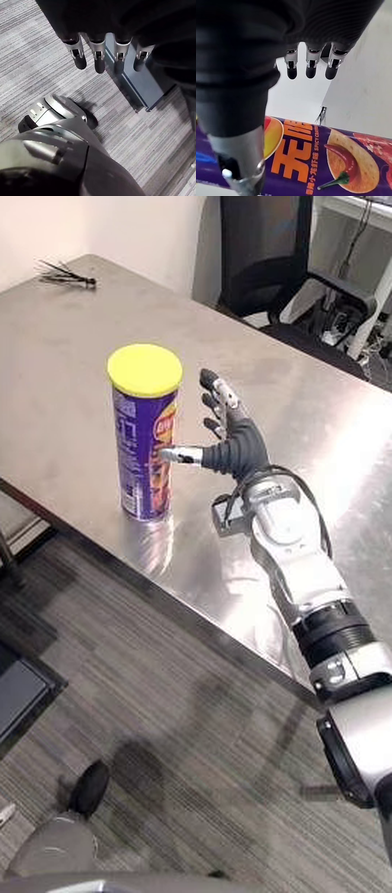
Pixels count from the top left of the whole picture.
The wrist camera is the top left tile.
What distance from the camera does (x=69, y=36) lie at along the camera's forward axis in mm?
99

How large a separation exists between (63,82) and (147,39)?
0.529 meters

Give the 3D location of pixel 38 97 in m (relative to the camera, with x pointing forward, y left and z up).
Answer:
(0.546, 0.233, 0.004)

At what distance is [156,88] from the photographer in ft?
1.628

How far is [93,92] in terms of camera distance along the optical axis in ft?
1.927

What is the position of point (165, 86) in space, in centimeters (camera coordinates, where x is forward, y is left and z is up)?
(50.4, -27.9, 5.0)

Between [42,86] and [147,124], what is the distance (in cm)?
51.1

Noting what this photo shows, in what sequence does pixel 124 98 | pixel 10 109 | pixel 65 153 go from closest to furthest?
pixel 65 153
pixel 10 109
pixel 124 98

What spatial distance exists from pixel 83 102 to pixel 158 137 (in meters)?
0.428

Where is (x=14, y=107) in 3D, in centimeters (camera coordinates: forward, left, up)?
(52.9, 31.3, -3.8)

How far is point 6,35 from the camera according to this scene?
54.0 centimetres

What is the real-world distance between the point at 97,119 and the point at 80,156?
1.499ft

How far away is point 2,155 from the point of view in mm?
110

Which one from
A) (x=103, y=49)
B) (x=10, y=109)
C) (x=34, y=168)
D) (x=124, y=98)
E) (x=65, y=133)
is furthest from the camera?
(x=124, y=98)

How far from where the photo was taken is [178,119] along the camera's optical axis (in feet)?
2.167

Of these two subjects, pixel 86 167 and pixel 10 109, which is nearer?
pixel 86 167

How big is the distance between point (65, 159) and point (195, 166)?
874 millimetres

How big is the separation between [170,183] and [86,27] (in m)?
0.841

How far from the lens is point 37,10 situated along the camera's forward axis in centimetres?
56.5

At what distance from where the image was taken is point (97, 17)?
73mm

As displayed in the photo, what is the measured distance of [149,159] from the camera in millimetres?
615

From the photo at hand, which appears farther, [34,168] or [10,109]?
[10,109]
